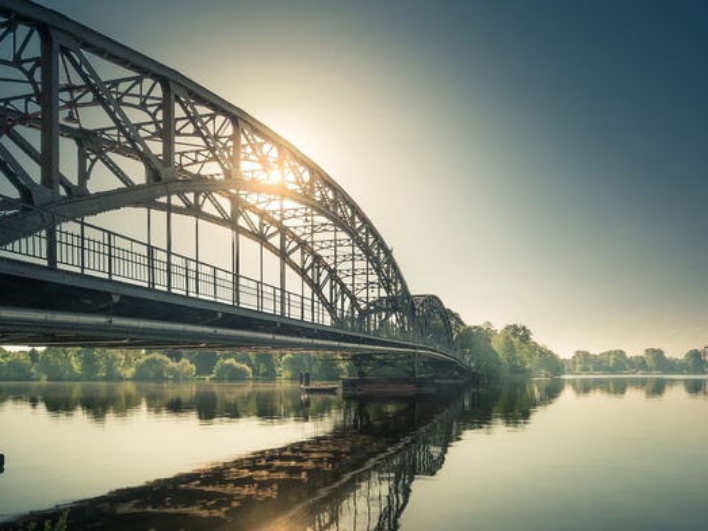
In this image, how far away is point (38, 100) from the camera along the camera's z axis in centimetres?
2247

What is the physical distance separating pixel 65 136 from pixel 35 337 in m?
10.3

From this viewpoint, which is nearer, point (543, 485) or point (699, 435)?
point (543, 485)

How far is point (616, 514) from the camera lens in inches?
814

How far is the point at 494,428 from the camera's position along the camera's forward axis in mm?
44602

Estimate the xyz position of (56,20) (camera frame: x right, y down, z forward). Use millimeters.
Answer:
(-9334, -7660, 21420)

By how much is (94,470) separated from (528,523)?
16739 mm

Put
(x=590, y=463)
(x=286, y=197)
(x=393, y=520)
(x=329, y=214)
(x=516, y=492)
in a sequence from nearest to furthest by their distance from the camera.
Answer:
1. (x=393, y=520)
2. (x=516, y=492)
3. (x=590, y=463)
4. (x=286, y=197)
5. (x=329, y=214)

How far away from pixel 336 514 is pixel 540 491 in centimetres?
825

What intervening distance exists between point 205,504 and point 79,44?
15665 mm

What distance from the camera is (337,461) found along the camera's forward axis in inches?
1168

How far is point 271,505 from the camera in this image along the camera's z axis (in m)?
20.2

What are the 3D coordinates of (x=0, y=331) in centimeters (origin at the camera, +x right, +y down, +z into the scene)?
(-989, 184, 1906)

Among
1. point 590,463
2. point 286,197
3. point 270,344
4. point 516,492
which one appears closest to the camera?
point 516,492

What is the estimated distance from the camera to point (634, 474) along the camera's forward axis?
2762 centimetres

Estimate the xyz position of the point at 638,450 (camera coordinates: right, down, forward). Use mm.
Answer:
(13945, 9089, 35144)

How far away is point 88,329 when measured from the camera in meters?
21.3

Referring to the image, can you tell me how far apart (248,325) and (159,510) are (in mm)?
15944

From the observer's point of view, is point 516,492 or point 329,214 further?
point 329,214

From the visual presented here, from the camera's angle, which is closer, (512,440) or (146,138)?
(146,138)

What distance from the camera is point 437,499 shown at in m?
22.0

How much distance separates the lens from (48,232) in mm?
19191

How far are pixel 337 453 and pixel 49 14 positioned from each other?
21731mm
